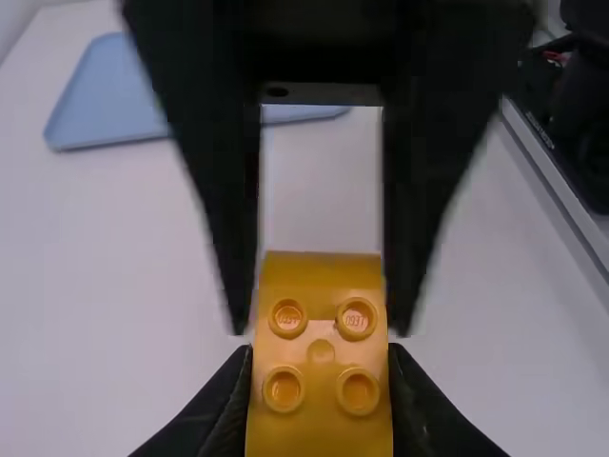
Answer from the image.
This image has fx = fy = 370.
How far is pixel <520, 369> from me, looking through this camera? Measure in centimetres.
26.4 centimetres.
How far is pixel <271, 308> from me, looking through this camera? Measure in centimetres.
8.9 centimetres.
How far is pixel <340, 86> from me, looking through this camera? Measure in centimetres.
11.7 centimetres.
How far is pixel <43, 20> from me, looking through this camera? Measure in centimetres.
66.0 centimetres.
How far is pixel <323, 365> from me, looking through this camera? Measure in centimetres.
8.4 centimetres.
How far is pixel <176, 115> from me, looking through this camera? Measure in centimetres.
7.4 centimetres.
